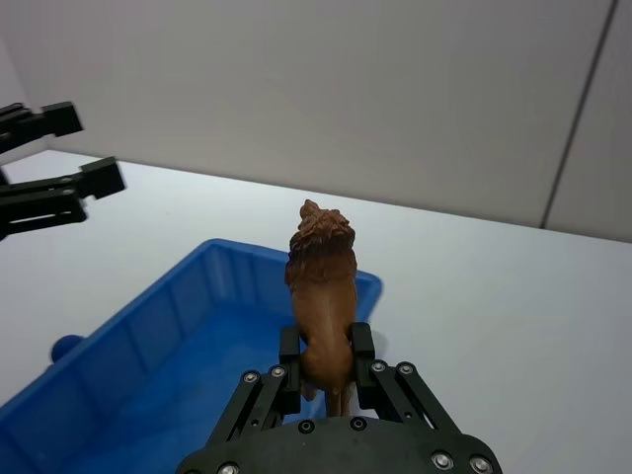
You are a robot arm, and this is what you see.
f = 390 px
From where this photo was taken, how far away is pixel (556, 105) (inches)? Looking through the camera, pixel (556, 105) is about 17.2 inches away.
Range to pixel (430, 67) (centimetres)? Seen from the camera, pixel (430, 67) lies at a depth of 47.1 centimetres.
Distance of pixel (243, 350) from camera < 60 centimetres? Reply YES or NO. YES
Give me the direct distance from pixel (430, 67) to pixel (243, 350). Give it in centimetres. Measured point to point, pixel (430, 67) and pixel (243, 350) are 39.0 centimetres apart.
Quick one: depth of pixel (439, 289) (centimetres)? Pixel (439, 289) sits 41.7 centimetres from the camera.
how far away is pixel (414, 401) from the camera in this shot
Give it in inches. The distance between the lens and pixel (414, 401) is 5.4 inches.
